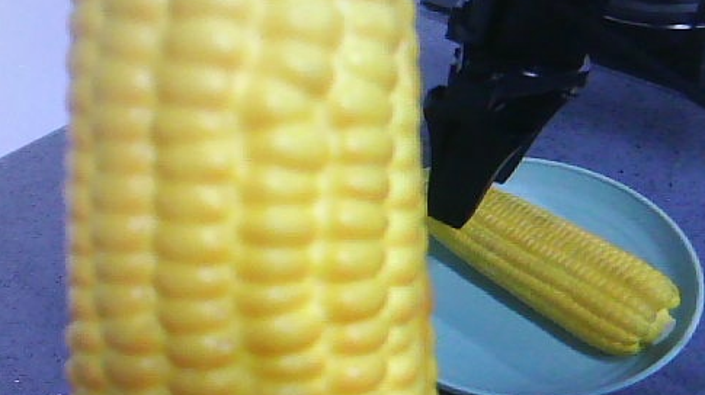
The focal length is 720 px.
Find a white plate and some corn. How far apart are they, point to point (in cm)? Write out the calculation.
White plate: pixel (502, 355), depth ≈ 39.4 cm
Corn: pixel (253, 366), depth ≈ 7.6 cm
Difference in the image plane ≈ 14.2 cm
Depth difference = 39.4 - 7.6 = 31.8 cm
Straight-line distance = √(difference in the image plane² + depth difference²) = √(14.2² + 31.8²) = 34.8 cm
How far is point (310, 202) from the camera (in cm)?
7.5
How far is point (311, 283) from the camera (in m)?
0.08
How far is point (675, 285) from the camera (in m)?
0.37
